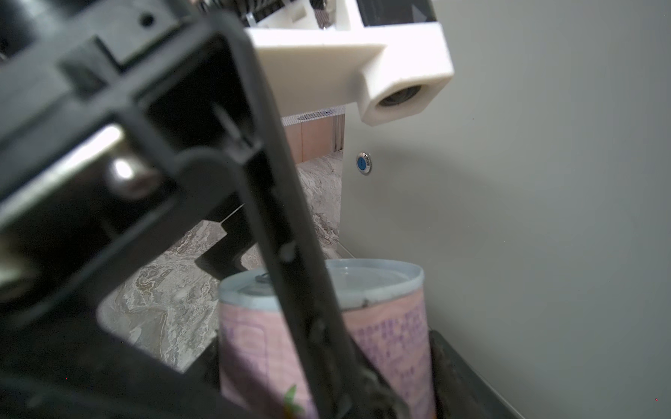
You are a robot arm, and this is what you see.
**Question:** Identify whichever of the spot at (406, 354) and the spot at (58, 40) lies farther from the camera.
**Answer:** spot at (406, 354)

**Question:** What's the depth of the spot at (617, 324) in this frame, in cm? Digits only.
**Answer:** 17.4

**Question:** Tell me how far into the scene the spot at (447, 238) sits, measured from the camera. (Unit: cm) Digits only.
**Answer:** 25.7

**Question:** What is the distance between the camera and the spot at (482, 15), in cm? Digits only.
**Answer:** 17.7

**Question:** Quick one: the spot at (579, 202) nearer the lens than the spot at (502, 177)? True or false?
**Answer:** True

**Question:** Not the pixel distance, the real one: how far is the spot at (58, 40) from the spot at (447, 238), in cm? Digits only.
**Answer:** 27.4

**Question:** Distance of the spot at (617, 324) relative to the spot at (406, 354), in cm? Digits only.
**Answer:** 19.7

